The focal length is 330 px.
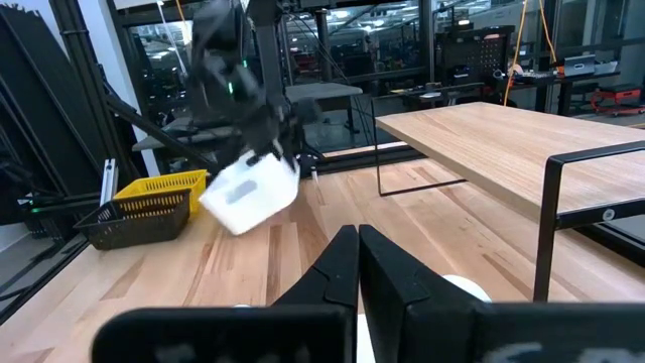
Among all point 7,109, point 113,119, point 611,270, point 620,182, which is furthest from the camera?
point 7,109

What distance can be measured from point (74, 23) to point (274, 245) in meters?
0.587

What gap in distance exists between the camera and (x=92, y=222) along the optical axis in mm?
541

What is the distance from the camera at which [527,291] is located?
344mm

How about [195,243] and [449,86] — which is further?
[449,86]

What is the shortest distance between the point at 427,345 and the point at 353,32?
11.824ft

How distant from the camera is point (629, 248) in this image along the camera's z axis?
370 millimetres

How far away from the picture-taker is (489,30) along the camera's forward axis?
239.4 centimetres

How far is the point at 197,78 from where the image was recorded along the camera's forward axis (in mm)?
389

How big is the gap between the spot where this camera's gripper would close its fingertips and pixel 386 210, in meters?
0.466

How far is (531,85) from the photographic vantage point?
109.61 inches

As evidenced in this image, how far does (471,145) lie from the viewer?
1.149ft

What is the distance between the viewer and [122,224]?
526mm

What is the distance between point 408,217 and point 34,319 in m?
0.517

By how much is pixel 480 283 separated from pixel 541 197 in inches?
7.25

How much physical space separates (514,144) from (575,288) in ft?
0.540

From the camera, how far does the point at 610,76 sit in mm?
2702

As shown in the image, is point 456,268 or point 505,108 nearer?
point 456,268

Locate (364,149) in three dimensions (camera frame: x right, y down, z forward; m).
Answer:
(0.092, -0.094, 0.898)

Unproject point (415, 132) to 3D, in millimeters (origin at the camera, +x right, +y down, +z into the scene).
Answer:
(114, -69, 440)

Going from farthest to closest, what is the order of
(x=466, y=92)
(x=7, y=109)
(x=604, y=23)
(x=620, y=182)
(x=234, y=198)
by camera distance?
1. (x=604, y=23)
2. (x=466, y=92)
3. (x=7, y=109)
4. (x=234, y=198)
5. (x=620, y=182)

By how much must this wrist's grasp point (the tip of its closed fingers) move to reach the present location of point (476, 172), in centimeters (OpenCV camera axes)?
(11.2, -2.8, 16.8)

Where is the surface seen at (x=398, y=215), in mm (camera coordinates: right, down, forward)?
(113, 52, 545)

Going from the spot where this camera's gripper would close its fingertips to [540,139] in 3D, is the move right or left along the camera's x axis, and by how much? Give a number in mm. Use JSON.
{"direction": "right", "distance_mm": 212}

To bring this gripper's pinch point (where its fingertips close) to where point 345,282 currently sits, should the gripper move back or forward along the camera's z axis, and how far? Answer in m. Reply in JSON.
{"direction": "back", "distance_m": 0.043}

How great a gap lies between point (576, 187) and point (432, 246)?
24.3 centimetres
